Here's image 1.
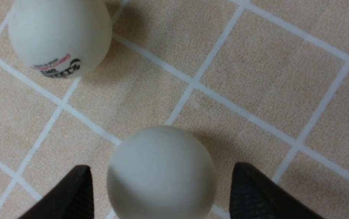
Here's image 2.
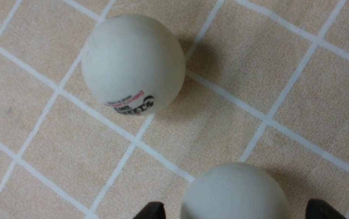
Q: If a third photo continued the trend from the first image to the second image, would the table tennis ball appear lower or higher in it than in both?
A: lower
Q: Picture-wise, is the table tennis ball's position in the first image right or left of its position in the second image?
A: left
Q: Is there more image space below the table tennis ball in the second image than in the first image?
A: no
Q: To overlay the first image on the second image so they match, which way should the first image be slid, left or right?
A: right
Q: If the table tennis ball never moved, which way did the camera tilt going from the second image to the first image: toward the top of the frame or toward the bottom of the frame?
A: toward the bottom of the frame
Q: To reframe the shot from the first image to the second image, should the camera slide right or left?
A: left
